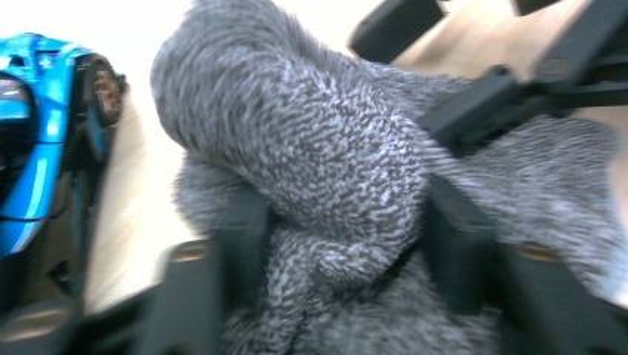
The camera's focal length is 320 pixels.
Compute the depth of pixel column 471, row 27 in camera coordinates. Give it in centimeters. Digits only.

18.9

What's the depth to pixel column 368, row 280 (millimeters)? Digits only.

72

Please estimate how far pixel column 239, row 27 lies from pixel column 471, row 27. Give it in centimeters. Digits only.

17.0

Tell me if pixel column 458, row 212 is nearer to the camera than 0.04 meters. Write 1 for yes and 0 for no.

0

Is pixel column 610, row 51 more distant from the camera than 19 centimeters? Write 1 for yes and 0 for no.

0

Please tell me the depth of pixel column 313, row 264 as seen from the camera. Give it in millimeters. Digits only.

71

